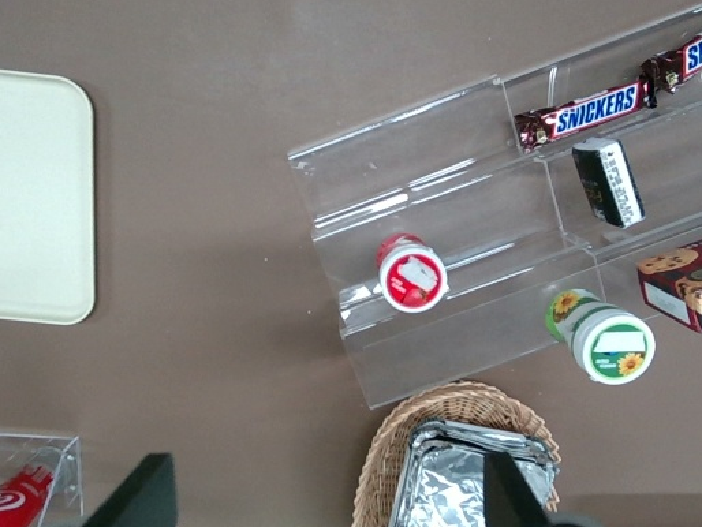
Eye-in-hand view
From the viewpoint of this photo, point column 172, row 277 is 60 centimeters away.
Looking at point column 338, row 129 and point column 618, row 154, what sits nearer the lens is point column 618, row 154.
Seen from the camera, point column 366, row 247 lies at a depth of 59 centimeters.
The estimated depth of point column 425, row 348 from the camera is 50 centimeters.
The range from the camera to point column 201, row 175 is 58 centimeters.
